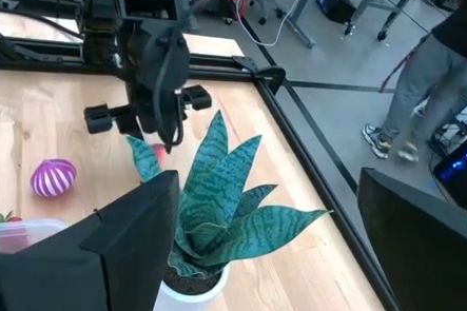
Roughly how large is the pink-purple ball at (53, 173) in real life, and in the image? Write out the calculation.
Actual span ≈ 4.9 cm
Opposite edges: (53, 159), (53, 196)
Apparent span = 196 − 159 = 37 px
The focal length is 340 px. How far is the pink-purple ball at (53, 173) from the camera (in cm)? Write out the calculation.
Depth = focal length × actual span / apparent span = 340 × 4.9 / 37 = 45.0 cm
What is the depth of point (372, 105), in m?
2.844
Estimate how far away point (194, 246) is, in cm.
35.0
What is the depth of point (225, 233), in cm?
35.7
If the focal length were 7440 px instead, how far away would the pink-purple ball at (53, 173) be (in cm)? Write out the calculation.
Depth = focal length × actual span / apparent span = 7440 × 4.9 / 37 = 985.3 cm
